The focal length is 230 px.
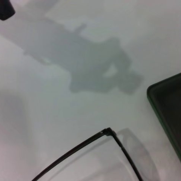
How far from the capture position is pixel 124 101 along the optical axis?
28.2 centimetres

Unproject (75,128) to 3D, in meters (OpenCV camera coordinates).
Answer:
(-0.019, 0.047, 0.282)

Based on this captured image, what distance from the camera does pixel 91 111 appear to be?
28.6 cm

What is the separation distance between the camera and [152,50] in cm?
30.8

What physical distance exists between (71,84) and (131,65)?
0.084 metres

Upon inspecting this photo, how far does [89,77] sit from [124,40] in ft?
0.248

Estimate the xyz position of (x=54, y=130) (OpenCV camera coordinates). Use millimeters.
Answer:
(-45, 49, 288)

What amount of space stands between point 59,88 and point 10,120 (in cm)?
7.7

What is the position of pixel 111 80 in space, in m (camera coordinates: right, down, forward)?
(0.027, -0.014, 0.297)

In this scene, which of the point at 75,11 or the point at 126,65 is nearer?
the point at 126,65

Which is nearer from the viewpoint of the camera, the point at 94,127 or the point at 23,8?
the point at 94,127

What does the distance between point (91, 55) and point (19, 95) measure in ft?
0.371

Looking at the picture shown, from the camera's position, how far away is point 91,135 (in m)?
0.275

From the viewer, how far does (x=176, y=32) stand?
0.313m

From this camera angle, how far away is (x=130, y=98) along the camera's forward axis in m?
0.282

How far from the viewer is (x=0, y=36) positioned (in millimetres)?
368

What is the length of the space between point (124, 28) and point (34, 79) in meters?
0.150

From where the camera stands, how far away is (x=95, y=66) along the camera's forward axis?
309 mm

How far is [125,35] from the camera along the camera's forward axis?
32.9 centimetres

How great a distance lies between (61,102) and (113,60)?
8.9 centimetres

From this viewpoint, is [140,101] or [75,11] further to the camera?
[75,11]
